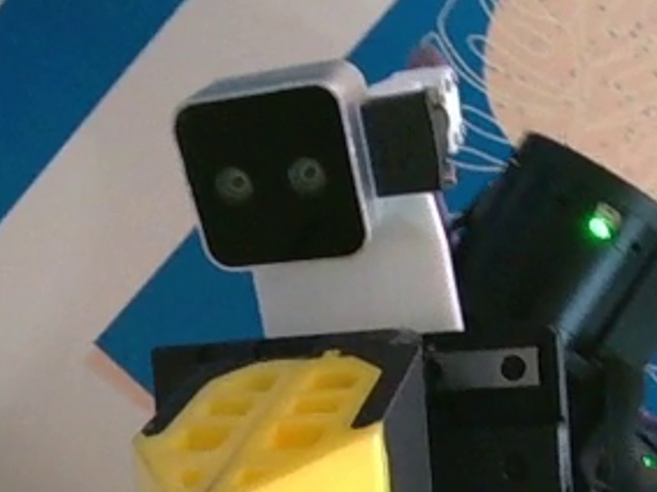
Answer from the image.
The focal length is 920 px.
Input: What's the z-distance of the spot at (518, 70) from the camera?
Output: about 66.7cm
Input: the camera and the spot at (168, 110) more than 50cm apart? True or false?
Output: true
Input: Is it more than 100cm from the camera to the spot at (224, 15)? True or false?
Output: false
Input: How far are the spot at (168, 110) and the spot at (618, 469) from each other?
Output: about 48.5cm
